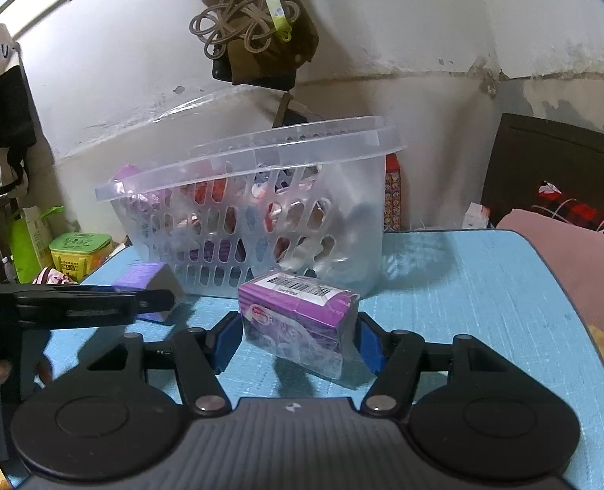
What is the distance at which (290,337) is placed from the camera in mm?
123

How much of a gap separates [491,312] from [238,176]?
0.661 ft

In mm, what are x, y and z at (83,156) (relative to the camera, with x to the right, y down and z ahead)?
(-829, -341, 832)

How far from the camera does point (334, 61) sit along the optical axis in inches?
31.48

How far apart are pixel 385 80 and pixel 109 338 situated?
0.999m

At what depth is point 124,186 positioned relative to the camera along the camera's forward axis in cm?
20.4

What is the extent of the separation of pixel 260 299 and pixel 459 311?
0.481ft

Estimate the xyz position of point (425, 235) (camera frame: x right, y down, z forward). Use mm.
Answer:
(133, -10, 293)

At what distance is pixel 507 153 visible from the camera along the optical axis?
82.6 centimetres

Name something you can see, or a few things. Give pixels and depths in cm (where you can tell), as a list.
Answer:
- pink cloth (566, 254)
- green-lidded tub (80, 250): 83.4 cm
- purple plastic-wrapped pack (301, 312): 11.7 cm

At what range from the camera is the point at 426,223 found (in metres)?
1.066

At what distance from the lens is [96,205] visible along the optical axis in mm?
917

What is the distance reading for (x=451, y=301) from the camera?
0.196 m

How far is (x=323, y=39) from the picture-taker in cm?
76.5

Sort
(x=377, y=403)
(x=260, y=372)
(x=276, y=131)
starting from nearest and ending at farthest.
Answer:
(x=377, y=403) → (x=260, y=372) → (x=276, y=131)

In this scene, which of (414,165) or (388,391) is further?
(414,165)

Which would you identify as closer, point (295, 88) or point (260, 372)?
point (260, 372)

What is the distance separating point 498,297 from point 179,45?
104.6 centimetres
